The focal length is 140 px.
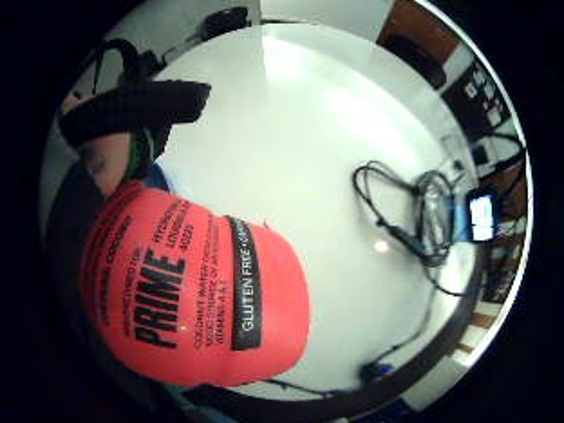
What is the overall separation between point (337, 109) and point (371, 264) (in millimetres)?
226

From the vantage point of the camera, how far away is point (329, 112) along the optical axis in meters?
0.164

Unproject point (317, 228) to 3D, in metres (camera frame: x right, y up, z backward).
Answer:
(0.039, -0.019, -0.149)

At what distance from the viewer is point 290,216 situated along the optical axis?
0.491ft

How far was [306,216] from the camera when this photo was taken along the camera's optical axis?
150 mm

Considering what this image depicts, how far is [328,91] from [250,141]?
162mm

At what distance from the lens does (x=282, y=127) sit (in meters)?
0.160

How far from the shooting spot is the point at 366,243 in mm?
148

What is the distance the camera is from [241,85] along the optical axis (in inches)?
6.57

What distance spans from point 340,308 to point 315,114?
261 millimetres

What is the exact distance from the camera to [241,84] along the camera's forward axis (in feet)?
0.548

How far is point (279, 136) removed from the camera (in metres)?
0.159

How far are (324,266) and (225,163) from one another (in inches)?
6.66

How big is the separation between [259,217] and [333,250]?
0.091 meters

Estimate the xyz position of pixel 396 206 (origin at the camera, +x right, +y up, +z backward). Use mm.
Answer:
(156, 5, -150)

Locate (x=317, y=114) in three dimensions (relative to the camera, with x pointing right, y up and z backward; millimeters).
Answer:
(50, 137, -163)

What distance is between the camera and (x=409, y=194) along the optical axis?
152 millimetres

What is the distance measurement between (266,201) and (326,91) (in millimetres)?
209
